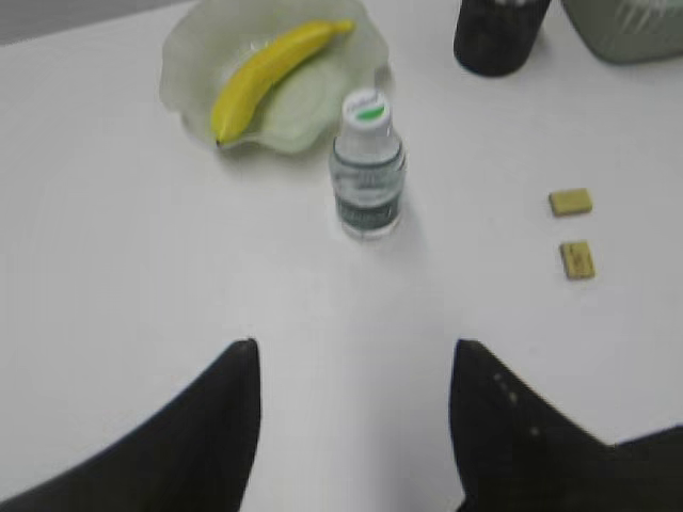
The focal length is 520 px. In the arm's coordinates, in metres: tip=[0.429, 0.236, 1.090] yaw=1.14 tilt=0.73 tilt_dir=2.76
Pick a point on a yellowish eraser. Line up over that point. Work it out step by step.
Yellowish eraser: at (577, 258)
Spot straight below the gripper: (361, 422)
Offset right in the image ≈ 0.183 m
Offset up in the image ≈ 0.134 m
Image right, in the arm's axes = (cos(yaw), sin(yaw)) = (cos(1.14), sin(1.14)) = (0.418, 0.909)
Image up, in the arm's axes = (-sin(yaw), cos(yaw)) = (-0.909, 0.418)
Move = offset right × image right + offset up × image up = 0.183 × (0.418, 0.909) + 0.134 × (-0.909, 0.418) = (-0.045, 0.222) m
Target = tip + move = (0.429, 0.236) + (-0.045, 0.222) = (0.384, 0.458) m
Length of the move = √((-0.045)² + 0.222²) = 0.227 m
Lined up before the move (within 0.02 m)? 0.227 ≥ 0.02, so no
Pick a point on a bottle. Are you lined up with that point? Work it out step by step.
Bottle: at (368, 155)
Spot straight below the gripper: (361, 422)
Offset right in the image ≈ 0.005 m
Offset up in the image ≈ 0.165 m
Image right, in the arm's axes = (cos(yaw), sin(yaw)) = (cos(1.14), sin(1.14)) = (0.418, 0.909)
Image up, in the arm's axes = (-sin(yaw), cos(yaw)) = (-0.909, 0.418)
Move = offset right × image right + offset up × image up = 0.005 × (0.418, 0.909) + 0.165 × (-0.909, 0.418) = (-0.148, 0.074) m
Target = tip + move = (0.429, 0.236) + (-0.148, 0.074) = (0.281, 0.310) m
Length of the move = √((-0.148)² + 0.074²) = 0.165 m
Lined up (within 0.02 m)? 0.165 ≥ 0.02, so no
